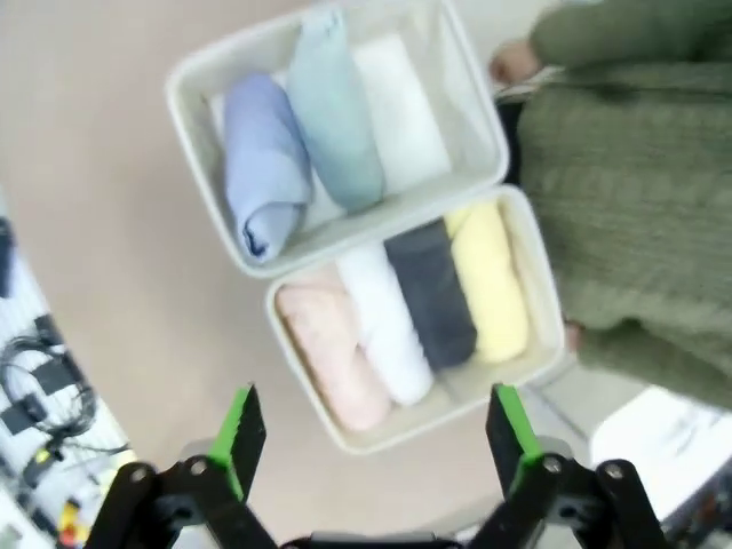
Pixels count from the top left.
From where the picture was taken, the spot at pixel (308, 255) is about 0.376 m away.
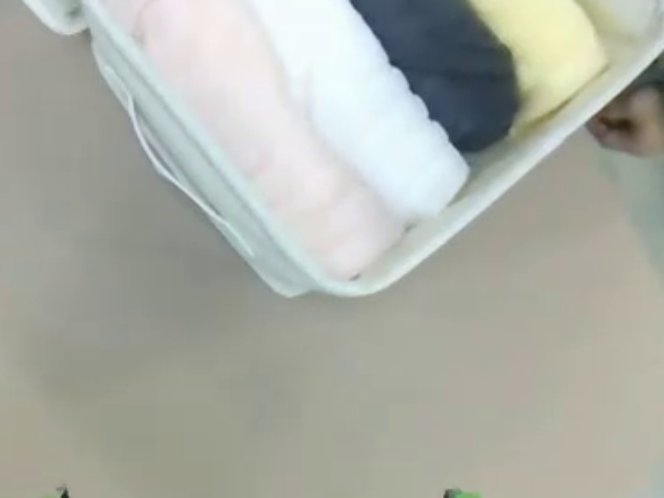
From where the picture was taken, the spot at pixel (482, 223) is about 0.466 m away.
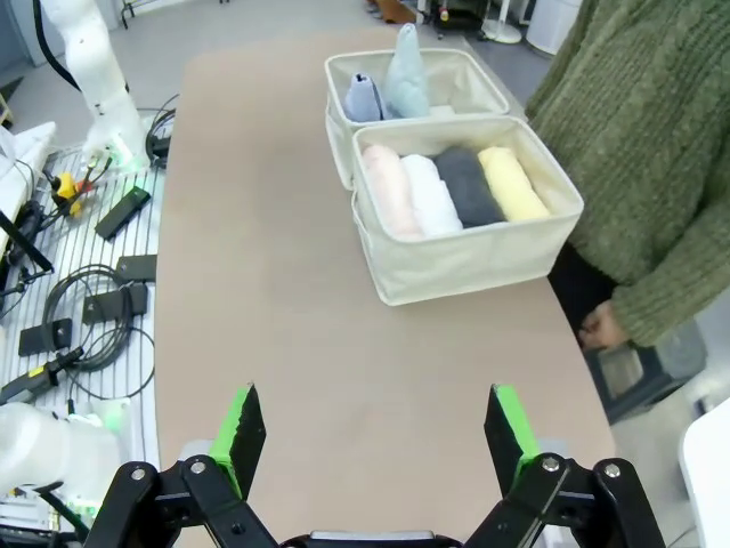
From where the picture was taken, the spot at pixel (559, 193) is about 0.540 m away.
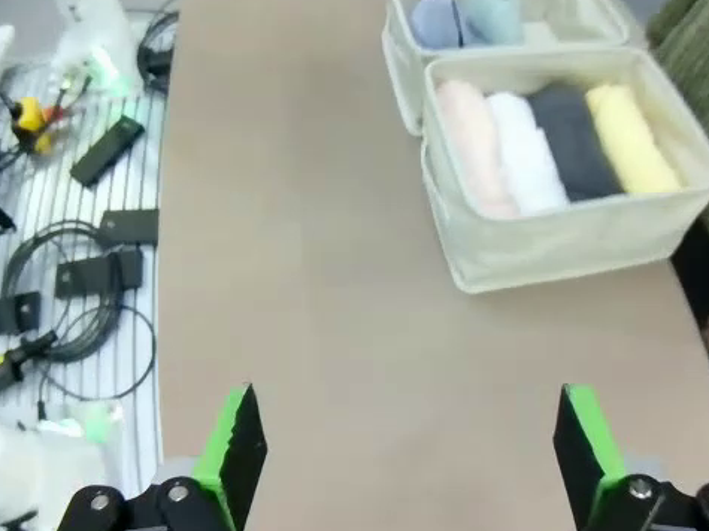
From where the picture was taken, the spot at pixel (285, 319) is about 0.570 m away.
